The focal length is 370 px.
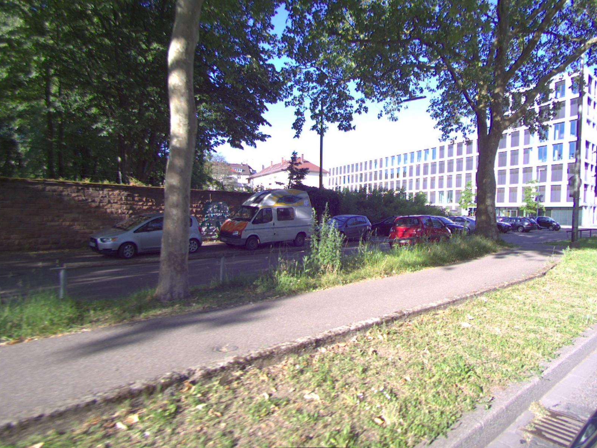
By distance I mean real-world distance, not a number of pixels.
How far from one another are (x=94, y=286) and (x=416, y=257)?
740 centimetres

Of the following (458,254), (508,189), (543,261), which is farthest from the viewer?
(508,189)

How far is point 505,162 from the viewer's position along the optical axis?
70425 millimetres

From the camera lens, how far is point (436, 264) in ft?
30.3

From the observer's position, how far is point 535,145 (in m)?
64.3

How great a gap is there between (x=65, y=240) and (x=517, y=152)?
74.8m

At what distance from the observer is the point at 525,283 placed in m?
6.72

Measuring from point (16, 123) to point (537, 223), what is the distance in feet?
142

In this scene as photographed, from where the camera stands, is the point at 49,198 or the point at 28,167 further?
the point at 28,167

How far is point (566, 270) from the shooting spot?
321 inches

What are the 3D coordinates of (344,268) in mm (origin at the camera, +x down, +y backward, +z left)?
(908, -7911, -983)

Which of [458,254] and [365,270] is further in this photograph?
[458,254]

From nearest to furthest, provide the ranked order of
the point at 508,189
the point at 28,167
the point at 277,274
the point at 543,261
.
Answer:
the point at 277,274
the point at 543,261
the point at 28,167
the point at 508,189

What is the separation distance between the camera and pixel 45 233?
14.0m

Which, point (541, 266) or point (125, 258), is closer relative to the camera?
point (125, 258)

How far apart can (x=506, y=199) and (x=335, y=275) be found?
74.2 m

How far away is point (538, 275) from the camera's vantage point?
729cm

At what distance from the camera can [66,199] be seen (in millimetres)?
14287

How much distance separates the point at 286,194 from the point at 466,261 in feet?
31.0

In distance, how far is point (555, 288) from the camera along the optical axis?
256 inches

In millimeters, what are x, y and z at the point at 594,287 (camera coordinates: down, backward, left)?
(1110, -6529, -5406)

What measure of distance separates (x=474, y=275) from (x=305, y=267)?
11.6 feet

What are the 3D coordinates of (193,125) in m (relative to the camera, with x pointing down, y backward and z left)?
(-1.46, -5.75, 1.60)
